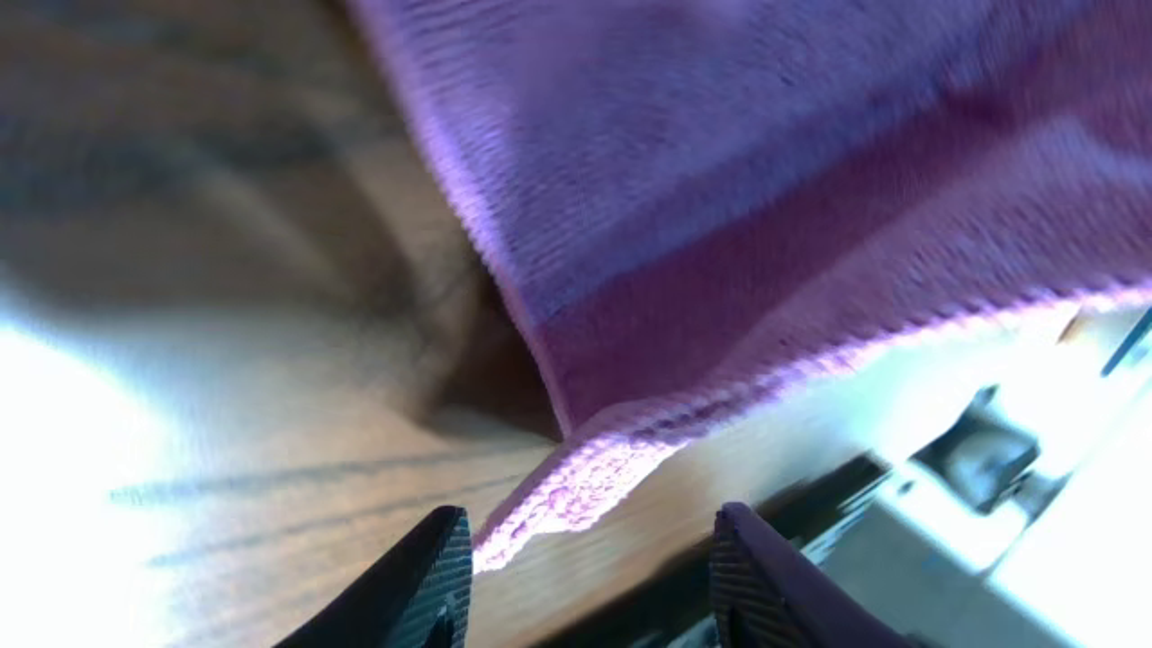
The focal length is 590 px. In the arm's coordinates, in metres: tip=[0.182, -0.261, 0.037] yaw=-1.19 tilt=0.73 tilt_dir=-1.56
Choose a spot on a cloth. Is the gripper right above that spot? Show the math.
Cloth: pixel (774, 186)
Going straight down, the gripper lands at: (431, 371)
Offset right in the image: about 0.085 m
Offset up in the image: about 0.024 m
Image right, in the arm's axes = (cos(yaw), sin(yaw)) = (cos(-1.19), sin(-1.19)) = (0.372, -0.928)
Image up, in the arm's axes = (-sin(yaw), cos(yaw)) = (0.928, 0.372)
Move = offset right * image right + offset up * image up = 0.085 * (0.372, -0.928) + 0.024 * (0.928, 0.372) = (0.054, -0.070) m
Goal = tip + move = (0.182, -0.261) + (0.054, -0.070) = (0.236, -0.331) m
Distance to move = sqrt(0.054^2 + (-0.070)^2) = 0.088 m
Lined up (within 0.02 m)? 0.088 >= 0.02, so no
